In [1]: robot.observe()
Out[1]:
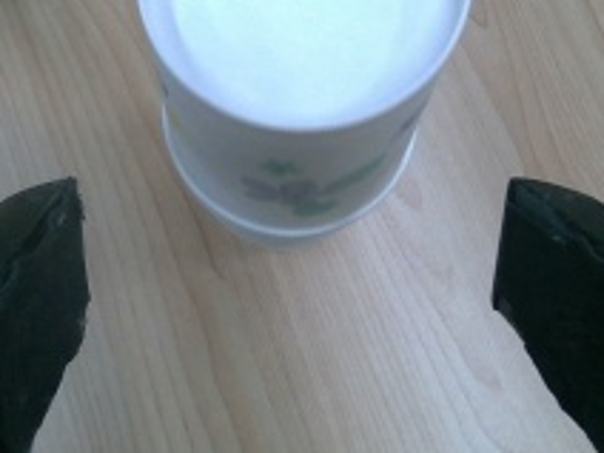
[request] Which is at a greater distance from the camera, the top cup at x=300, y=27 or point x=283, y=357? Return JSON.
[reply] {"value": "point x=283, y=357"}
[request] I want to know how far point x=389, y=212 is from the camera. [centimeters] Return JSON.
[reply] {"value_cm": 28.5}
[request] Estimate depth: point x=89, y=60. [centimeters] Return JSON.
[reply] {"value_cm": 28.3}
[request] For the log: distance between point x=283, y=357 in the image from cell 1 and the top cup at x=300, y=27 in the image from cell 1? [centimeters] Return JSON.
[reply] {"value_cm": 19.3}
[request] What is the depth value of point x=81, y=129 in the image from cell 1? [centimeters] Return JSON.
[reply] {"value_cm": 28.1}
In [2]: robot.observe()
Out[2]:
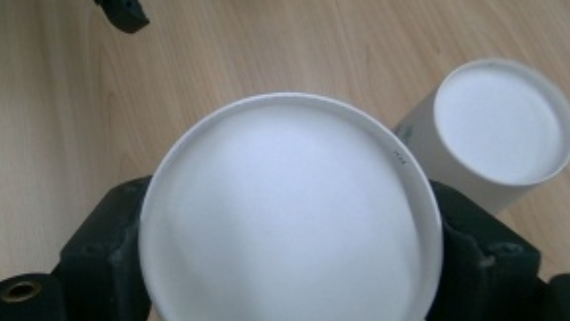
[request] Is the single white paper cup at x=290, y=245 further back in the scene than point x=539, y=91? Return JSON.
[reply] {"value": false}
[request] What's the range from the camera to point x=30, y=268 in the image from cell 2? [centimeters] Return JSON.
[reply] {"value_cm": 30.0}
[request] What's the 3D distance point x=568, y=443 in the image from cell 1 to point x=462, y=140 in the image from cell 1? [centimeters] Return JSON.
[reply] {"value_cm": 13.7}
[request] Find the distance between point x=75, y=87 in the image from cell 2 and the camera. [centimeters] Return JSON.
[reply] {"value_cm": 35.7}
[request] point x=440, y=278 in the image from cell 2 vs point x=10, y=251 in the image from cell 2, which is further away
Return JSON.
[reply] {"value": "point x=10, y=251 in the image from cell 2"}
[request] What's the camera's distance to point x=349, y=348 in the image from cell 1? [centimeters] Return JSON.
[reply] {"value_cm": 28.1}
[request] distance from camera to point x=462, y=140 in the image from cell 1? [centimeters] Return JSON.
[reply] {"value_cm": 28.9}
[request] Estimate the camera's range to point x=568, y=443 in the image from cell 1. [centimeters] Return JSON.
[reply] {"value_cm": 28.3}
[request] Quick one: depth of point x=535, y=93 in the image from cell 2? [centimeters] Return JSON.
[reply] {"value_cm": 17.8}
